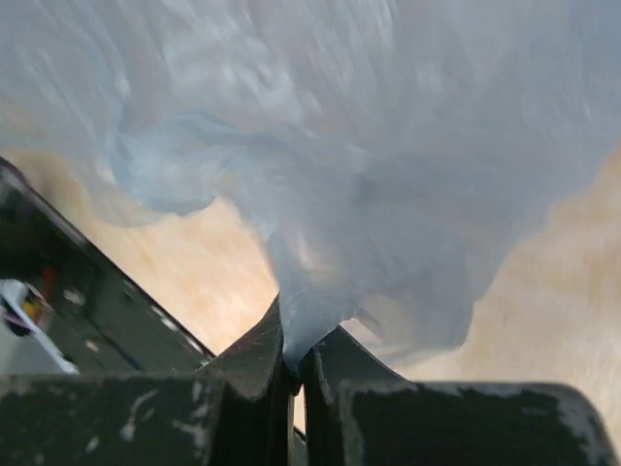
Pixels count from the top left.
**Need the camera-distance difference: pixel (x=100, y=199) minus pixel (x=360, y=179).
[1] 5.2 inches
[2] 7.9 inches
[3] 2.3 inches
[4] 3.4 inches**
1

**Which is farther from the spot the photo was taken from, pixel (x=252, y=251) or pixel (x=614, y=300)?
[1] pixel (x=614, y=300)
[2] pixel (x=252, y=251)**
2

**Checking: how far is pixel (x=616, y=301) from my camera right now?
[1] 22.4 inches
[2] 14.5 inches
[3] 9.4 inches
[4] 6.1 inches**
3

**From where this photo was taken, how far away is pixel (x=340, y=225)?
[1] 25.3 inches
[2] 12.2 inches**
2

**Estimate depth: pixel (x=442, y=132).
[1] 53.0 inches
[2] 115.2 inches
[3] 24.4 inches
[4] 11.2 inches**
4

**What is the true 3D distance from pixel (x=616, y=301) to pixel (x=360, y=179)?
[1] 6.9 inches
[2] 13.3 inches**
1

